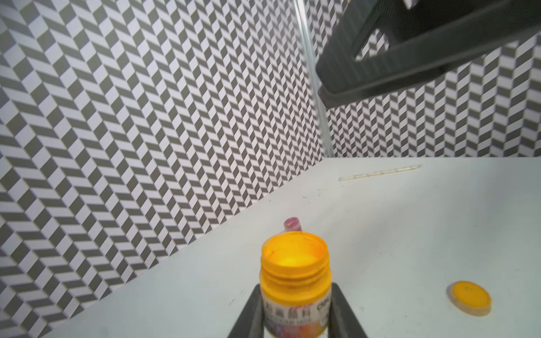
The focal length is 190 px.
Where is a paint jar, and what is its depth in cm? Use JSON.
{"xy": [296, 277], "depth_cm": 7.1}
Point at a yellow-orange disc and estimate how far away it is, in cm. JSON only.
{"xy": [468, 296], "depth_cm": 20.1}
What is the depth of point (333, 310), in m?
0.077
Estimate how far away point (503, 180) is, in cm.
35.6
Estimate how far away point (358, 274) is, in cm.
27.2
